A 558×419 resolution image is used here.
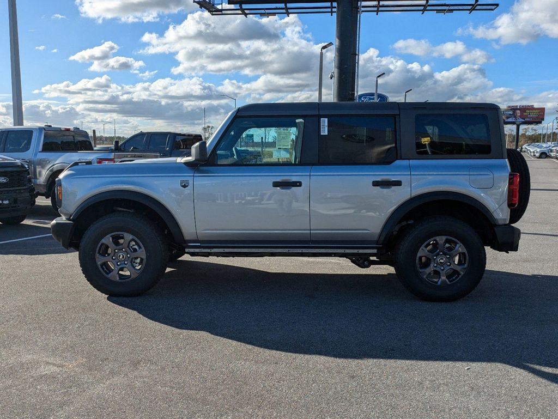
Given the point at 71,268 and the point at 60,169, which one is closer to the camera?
the point at 71,268

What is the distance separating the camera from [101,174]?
5.39 meters

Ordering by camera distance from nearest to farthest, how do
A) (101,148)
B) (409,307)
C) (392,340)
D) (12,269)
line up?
(392,340)
(409,307)
(12,269)
(101,148)

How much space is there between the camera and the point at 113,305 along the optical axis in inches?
204

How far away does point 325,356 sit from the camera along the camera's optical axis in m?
3.93

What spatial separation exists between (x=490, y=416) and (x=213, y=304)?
9.61ft

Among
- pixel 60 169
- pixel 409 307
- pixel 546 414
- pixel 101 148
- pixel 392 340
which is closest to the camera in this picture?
pixel 546 414

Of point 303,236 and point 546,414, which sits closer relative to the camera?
point 546,414

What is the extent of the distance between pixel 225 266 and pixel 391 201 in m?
2.71

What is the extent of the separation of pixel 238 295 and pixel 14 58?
16565mm

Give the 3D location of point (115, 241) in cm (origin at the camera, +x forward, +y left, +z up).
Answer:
(543, 174, -34)

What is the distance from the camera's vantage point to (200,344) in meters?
4.17

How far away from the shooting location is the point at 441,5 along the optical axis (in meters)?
15.9

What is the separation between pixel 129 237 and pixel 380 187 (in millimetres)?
2659

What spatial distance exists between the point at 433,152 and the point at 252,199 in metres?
1.94

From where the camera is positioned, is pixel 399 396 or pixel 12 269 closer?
pixel 399 396

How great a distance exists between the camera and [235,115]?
17.7 ft

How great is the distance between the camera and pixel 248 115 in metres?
5.38

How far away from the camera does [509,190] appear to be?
16.8 ft

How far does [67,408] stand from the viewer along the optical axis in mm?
3137

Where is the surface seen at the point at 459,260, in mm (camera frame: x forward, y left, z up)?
(5289, -1868, -526)

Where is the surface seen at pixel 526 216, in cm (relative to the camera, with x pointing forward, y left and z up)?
(1172, -569, -15)

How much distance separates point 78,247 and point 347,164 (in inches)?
120
